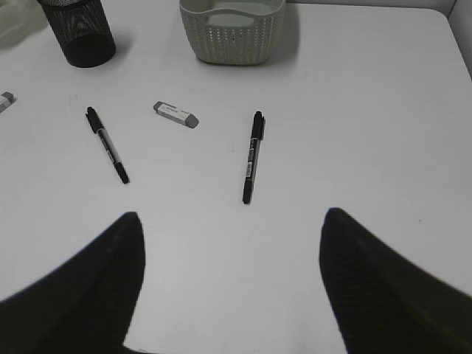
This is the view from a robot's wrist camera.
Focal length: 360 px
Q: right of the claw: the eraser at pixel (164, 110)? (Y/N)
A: N
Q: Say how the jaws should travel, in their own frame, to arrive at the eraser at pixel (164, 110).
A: It's 8.5 cm left, 6.1 cm down and 36.8 cm forward.
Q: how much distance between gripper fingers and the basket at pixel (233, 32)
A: I'd put it at 41.9 cm.
